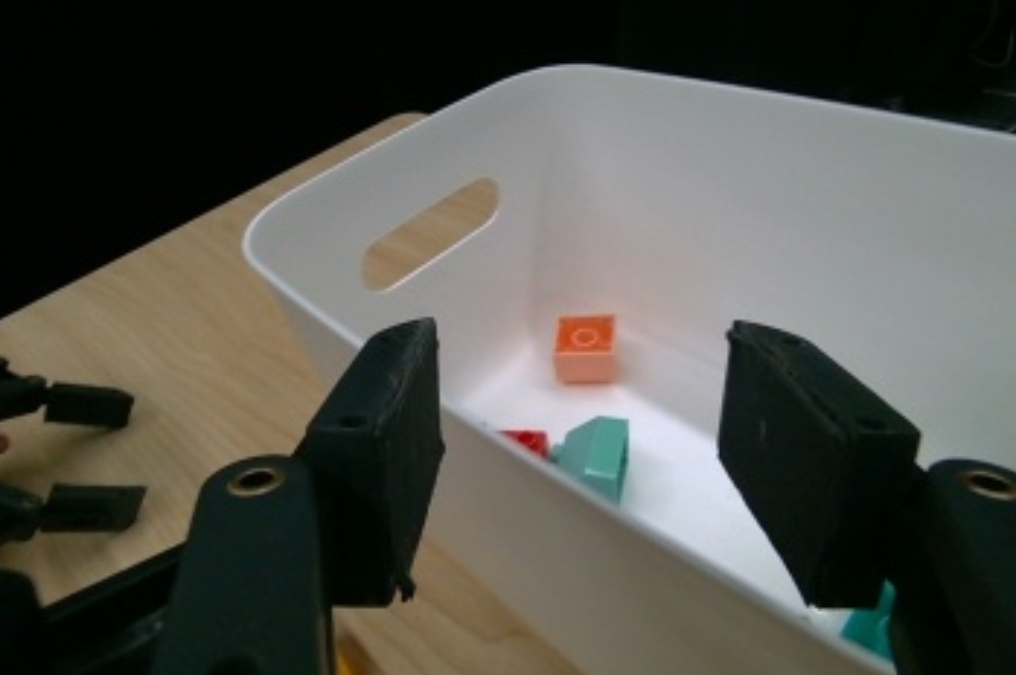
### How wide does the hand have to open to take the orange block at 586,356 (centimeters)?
Roughly 3.2cm.

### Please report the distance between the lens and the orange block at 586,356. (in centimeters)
Roughly 32.2cm.

